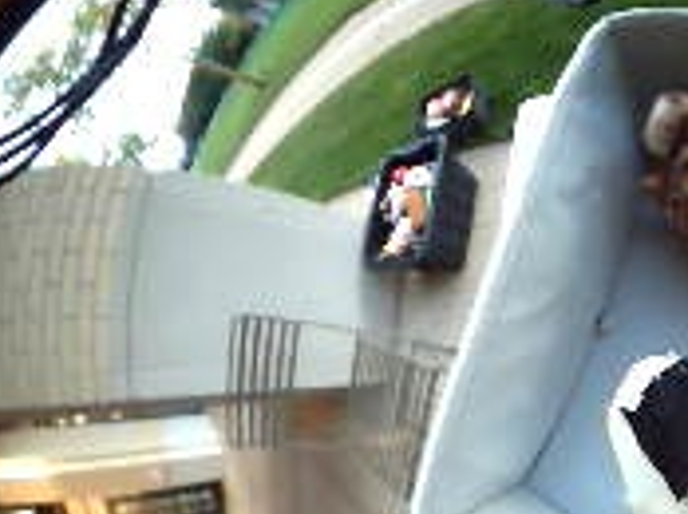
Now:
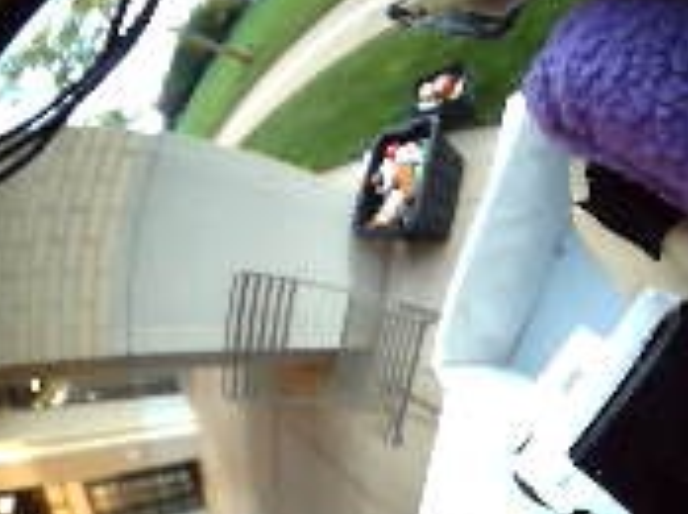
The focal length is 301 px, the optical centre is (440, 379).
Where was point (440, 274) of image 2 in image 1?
[457, 306]
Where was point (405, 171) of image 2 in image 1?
[413, 197]
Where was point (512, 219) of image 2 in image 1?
[523, 313]
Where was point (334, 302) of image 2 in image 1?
[340, 341]
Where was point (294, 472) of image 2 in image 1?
[312, 501]
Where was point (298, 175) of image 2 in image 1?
[300, 206]
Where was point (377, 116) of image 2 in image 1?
[384, 138]
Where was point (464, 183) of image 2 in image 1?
[478, 206]
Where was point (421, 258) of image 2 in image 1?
[435, 290]
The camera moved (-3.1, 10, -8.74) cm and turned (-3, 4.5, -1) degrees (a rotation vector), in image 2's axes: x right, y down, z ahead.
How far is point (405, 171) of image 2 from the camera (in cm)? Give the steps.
In image 1: (413, 197)
Lens distortion: too large to triangulate
Depth ≈ 110.1 cm
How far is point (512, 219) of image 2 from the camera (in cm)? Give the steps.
In image 1: (523, 313)
Lens distortion: too large to triangulate
Depth ≈ 24.4 cm
